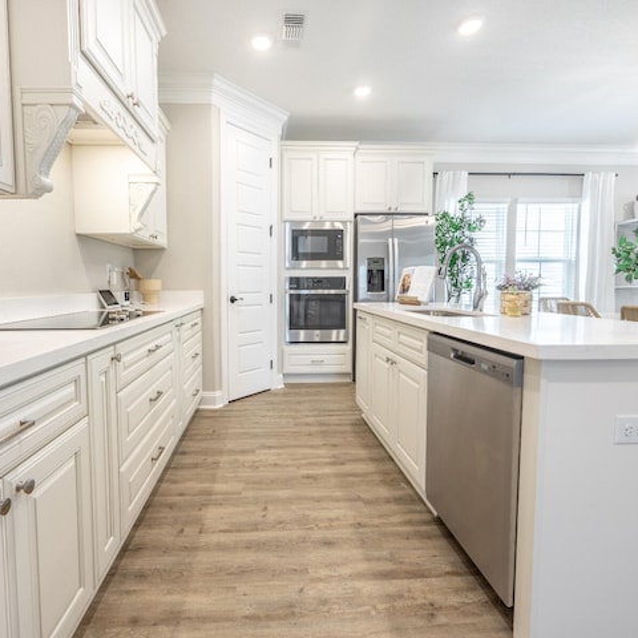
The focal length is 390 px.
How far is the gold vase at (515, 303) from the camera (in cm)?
180.3
